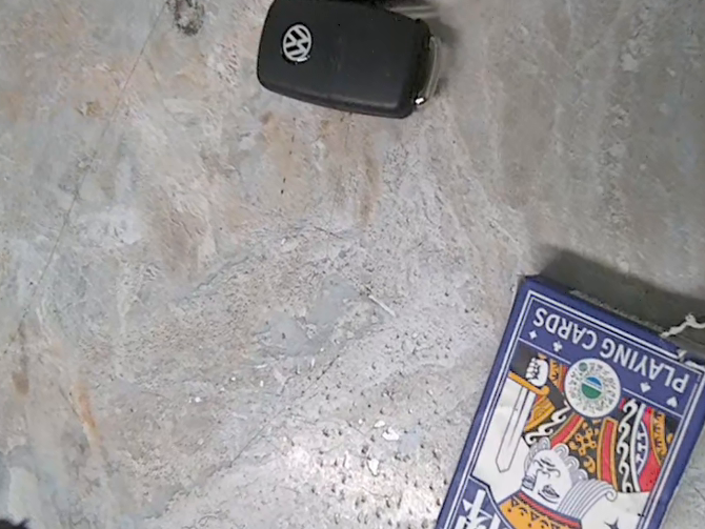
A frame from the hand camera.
Which is nearer the left edge of the frame, the blue playing-card pack or the badge-up black fob?
The badge-up black fob.
A person facing the same way as the camera: which side of the badge-up black fob is the blue playing-card pack on for them, left or right?
Right.
Ranked by vertical place in the image, with rank 1 nearest the top edge, which of the badge-up black fob or the blue playing-card pack has the higher-numbered rank?
The blue playing-card pack.
